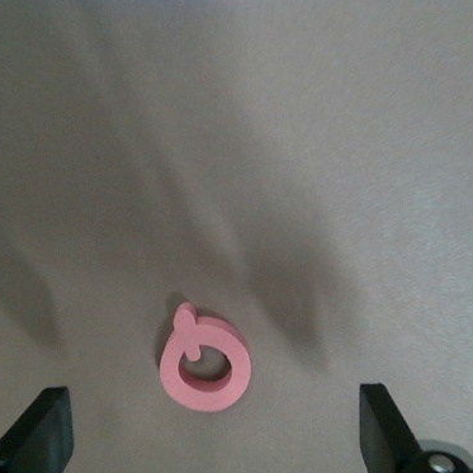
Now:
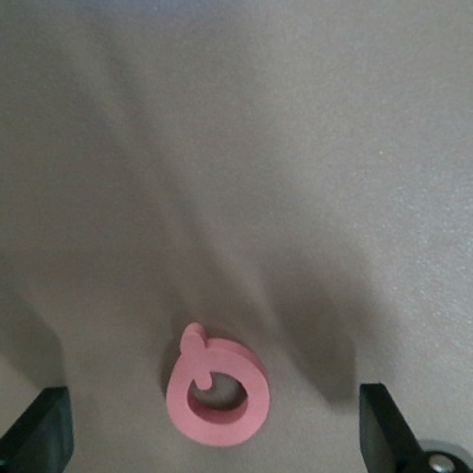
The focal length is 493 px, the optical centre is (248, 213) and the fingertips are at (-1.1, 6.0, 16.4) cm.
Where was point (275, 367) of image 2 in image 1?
[257, 342]
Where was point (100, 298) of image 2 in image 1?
[102, 278]
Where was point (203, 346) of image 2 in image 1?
[194, 323]
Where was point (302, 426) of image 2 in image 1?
[279, 395]
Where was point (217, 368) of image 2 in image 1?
[206, 342]
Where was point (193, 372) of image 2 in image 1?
[184, 345]
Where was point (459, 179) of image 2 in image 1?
[419, 179]
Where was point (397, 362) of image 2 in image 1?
[364, 340]
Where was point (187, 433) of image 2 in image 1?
[177, 399]
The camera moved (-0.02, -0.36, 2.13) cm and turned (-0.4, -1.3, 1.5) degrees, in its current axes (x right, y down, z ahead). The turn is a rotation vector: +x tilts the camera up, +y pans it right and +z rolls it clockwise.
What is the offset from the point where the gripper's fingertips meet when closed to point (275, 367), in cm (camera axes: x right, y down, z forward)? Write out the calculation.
Same point in image 1: (257, 342)
Lens distortion: small
Without the rotation = (257, 342) rotated by (0.4, 1.3, -1.5) degrees = (271, 338)
Parallax in y = 338 - 367 = -29 px
Pixels from centre = 338 - 213 = 125 px
Depth = (focal length × move down - pixels from centre × move ahead) / parallax = (493 × (-0.36) - 125 × 2.13) / (-29) = (-177.48 - 266.25) / (-29) = -443.73 / (-29) = 15.3 cm
Right of the camera = (x - centre x) × depth / focal length = (275 - 248) × 15.3 / 493 = 0.8 cm
Down from the camera = (y - centre y) × depth / focal length = (367 - 213) × 15.3 / 493 = 4.8 cm
Offset = (right, down, depth) - fingertips = (0.8, 4.8, 15.3) - (-1.1, 6.0, 16.4) = (1.9, -1.2, -1.1) cm
Between the fingers? maybe
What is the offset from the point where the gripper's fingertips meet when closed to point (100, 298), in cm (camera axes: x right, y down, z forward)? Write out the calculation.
Same point in image 1: (102, 278)
Lens distortion: small
Without the rotation = (102, 278) rotated by (0.4, 1.3, -1.5) degrees = (116, 278)
Parallax in y = 278 - 298 = -20 px
Pixels from centre = 278 - 213 = 65 px
Depth = (focal length × move down - pixels from centre × move ahead) / parallax = (493 × (-0.36) - 65 × 2.13) / (-20) = (-177.48 - 138.45) / (-20) = -315.93 / (-20) = 15.8 cm
Right of the camera = (x - centre x) × depth / focal length = (100 - 248) × 15.8 / 493 = -4.7 cm
Down from the camera = (y - centre y) × depth / focal length = (298 - 213) × 15.8 / 493 = 2.7 cm
Offset = (right, down, depth) - fingertips = (-4.7, 2.7, 15.8) - (-1.1, 6.0, 16.4) = (-3.6, -3.3, -0.6) cm
Between the fingers? no
